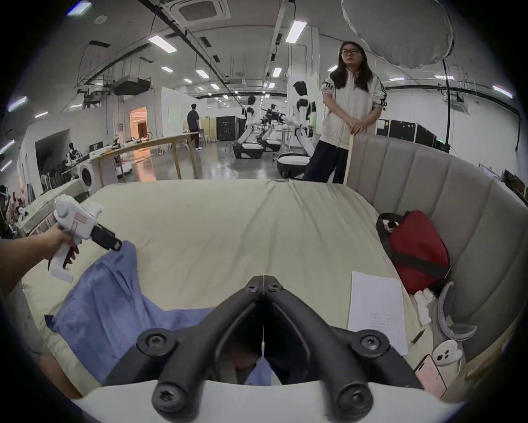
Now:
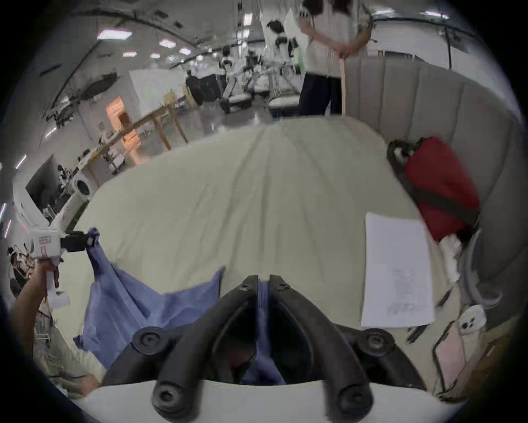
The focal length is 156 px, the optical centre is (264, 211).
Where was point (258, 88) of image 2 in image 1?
[270, 140]
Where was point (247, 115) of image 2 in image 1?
[255, 164]
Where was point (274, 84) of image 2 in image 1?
[286, 139]
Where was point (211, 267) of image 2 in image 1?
[218, 295]
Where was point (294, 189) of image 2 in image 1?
[297, 245]
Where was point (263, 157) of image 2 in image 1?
[273, 212]
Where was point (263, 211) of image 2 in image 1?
[270, 259]
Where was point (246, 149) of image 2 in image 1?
[258, 202]
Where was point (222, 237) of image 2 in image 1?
[232, 273]
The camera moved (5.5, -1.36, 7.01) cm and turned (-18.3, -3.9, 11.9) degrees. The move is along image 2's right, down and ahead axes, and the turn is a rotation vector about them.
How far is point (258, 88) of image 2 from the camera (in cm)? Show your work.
Same point in image 1: (270, 140)
Lens distortion: too large to triangulate
Estimated depth ≈ 347.1 cm
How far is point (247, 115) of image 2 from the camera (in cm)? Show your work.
Same point in image 1: (255, 164)
Lens distortion: too large to triangulate
Estimated depth ≈ 267.9 cm
